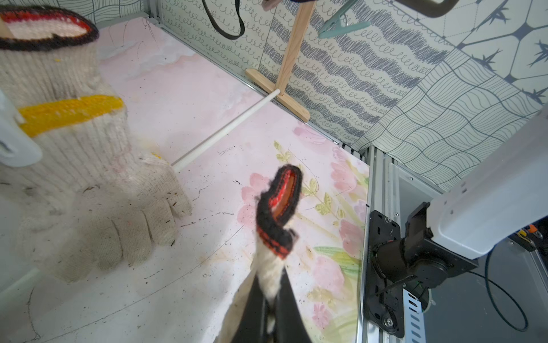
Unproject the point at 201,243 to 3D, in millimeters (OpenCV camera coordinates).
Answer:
(-101, 106, 284)

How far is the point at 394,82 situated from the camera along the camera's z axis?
1.446 ft

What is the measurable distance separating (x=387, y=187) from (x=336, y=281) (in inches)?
11.16

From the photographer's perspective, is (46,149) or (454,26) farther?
(454,26)

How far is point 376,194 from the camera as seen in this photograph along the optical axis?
0.468 metres

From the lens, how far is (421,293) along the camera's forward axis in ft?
1.205

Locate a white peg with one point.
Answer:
[14, 139]

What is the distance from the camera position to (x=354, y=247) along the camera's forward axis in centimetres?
37.3

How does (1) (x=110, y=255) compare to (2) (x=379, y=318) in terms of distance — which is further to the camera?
(2) (x=379, y=318)

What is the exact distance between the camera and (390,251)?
325 mm

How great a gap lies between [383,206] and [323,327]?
0.285m

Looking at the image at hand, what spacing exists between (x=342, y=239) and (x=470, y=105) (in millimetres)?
390

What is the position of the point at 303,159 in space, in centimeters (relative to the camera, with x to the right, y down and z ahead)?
(7.7, -1.7, 44.3)

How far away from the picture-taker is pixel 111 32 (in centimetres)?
43.0

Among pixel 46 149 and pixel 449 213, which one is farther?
pixel 449 213

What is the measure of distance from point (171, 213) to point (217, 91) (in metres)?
0.289

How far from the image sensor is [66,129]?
128 mm

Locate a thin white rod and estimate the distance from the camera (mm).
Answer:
(226,130), 394 mm

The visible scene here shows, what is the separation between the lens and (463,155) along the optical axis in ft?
1.598
